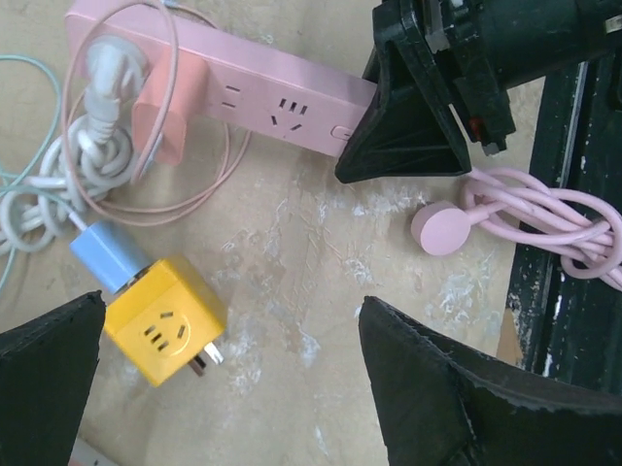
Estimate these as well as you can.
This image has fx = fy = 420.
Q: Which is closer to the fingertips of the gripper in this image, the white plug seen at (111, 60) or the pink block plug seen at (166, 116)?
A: The pink block plug
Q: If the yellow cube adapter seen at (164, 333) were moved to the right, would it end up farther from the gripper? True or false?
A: False
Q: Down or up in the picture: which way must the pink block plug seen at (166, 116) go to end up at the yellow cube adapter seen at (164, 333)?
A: Down
